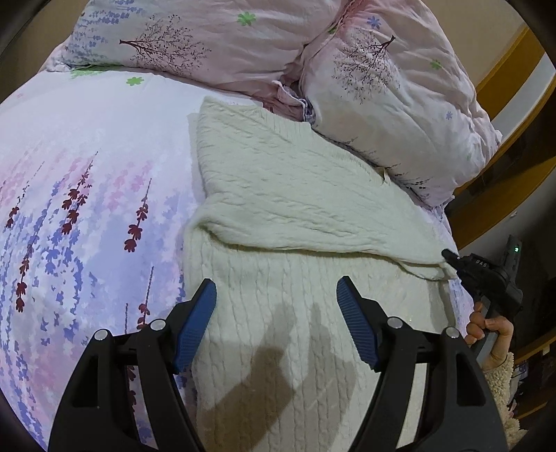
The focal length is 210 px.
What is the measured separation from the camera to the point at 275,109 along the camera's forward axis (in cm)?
31.0

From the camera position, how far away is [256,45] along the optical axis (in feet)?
0.687

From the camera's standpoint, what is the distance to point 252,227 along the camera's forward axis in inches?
6.02

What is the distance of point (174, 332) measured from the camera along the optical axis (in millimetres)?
69

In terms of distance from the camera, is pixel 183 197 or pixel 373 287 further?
pixel 373 287

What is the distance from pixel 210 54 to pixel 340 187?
0.802ft

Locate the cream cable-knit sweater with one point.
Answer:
[285,194]

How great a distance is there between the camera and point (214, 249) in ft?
0.428

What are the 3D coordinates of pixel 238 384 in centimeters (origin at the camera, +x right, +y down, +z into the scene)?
(-2.1, 8.6, 9.2)

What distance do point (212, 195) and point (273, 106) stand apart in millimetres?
244

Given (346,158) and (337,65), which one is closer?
(337,65)

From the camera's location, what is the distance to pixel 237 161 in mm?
182

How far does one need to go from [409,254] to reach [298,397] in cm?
22.3

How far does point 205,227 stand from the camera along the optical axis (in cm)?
13.2

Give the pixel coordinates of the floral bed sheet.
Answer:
(87, 208)

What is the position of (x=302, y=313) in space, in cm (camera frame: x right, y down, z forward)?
(1.7, 6.0, 13.7)

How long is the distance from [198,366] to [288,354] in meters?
0.056

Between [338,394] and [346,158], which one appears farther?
[346,158]

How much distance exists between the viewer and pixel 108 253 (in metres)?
0.099
